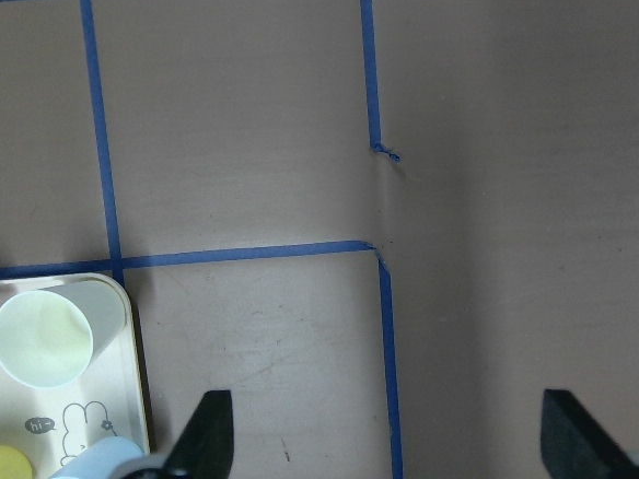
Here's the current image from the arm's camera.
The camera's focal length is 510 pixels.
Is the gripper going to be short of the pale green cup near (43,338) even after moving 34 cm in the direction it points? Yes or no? no
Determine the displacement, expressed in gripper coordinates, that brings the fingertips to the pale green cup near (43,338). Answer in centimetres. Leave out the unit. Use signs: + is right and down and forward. -27.8, 7.5, 26.2
